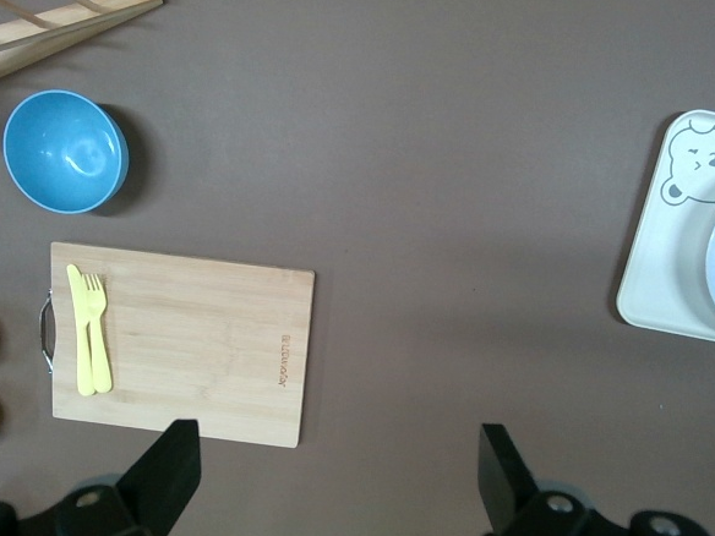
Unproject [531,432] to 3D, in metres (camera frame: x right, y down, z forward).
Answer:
(0.232, 0.219, 0.621)

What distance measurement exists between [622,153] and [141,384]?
2.194 ft

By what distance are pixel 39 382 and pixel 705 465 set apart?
0.898 m

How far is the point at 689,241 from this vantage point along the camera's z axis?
0.569 m

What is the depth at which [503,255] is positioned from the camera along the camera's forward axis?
0.585m

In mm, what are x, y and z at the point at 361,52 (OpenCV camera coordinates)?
(5, -252, 553)

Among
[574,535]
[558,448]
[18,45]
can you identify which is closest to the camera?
[574,535]

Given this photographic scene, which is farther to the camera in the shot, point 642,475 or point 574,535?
point 642,475

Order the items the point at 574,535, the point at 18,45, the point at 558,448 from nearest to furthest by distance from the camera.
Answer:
the point at 574,535 < the point at 18,45 < the point at 558,448

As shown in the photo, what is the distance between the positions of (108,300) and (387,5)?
49.2 cm

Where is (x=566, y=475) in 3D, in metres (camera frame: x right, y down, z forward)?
(0.282, 0.280, 0.628)

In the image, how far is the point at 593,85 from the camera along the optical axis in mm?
548

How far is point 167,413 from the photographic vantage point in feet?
2.051

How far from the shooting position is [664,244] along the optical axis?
0.571 m

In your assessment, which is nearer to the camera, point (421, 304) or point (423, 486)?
point (421, 304)

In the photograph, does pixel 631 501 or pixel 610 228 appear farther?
pixel 631 501

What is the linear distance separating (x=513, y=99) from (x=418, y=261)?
0.222m

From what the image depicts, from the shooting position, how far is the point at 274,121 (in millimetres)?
570

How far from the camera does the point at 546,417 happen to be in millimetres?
617

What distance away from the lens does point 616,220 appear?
0.573 metres

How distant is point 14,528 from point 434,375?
54.6 cm

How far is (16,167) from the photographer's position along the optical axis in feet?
1.793

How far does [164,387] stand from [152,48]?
0.418 meters
